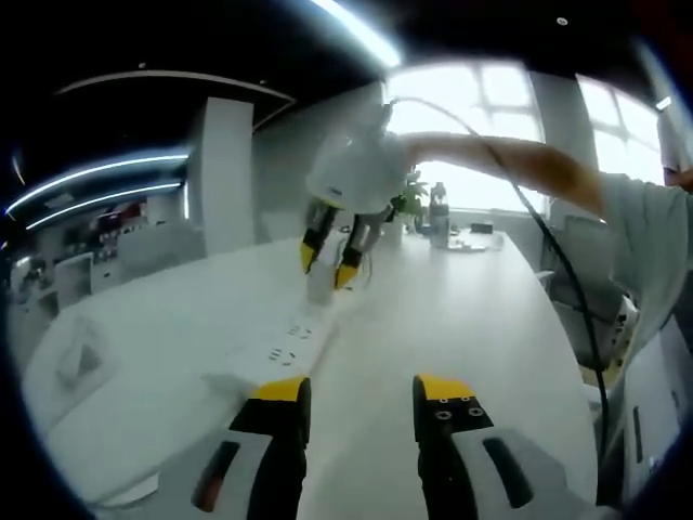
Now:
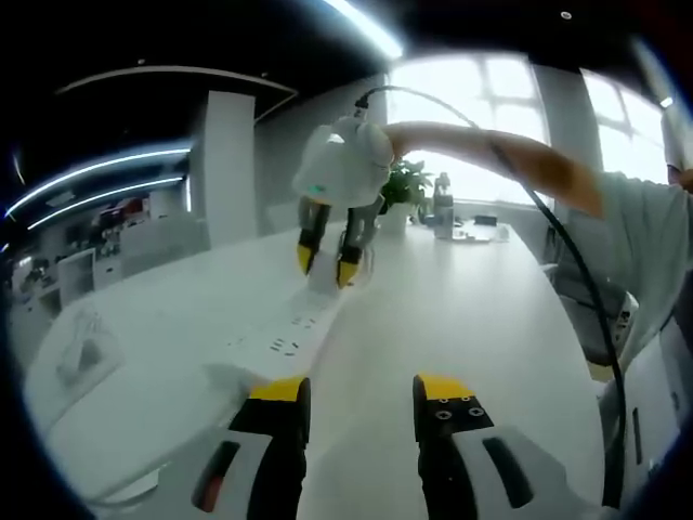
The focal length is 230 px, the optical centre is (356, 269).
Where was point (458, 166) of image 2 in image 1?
[459, 174]
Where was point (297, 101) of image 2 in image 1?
[294, 109]
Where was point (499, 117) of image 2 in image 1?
[496, 125]
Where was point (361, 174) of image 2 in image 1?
moved
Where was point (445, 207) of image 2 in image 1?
[441, 216]
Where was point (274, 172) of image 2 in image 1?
[271, 181]
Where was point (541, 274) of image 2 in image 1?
[536, 281]
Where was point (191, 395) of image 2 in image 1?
[190, 401]
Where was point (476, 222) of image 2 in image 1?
[472, 230]
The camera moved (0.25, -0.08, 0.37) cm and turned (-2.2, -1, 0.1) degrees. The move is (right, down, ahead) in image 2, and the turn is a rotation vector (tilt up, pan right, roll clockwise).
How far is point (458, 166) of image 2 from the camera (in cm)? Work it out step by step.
In image 1: (459, 174)
Lens distortion: too large to triangulate
Estimated depth ≈ 186.9 cm
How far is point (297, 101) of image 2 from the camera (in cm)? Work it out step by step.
In image 1: (294, 109)
Lens distortion: too large to triangulate
Estimated depth ≈ 249.9 cm
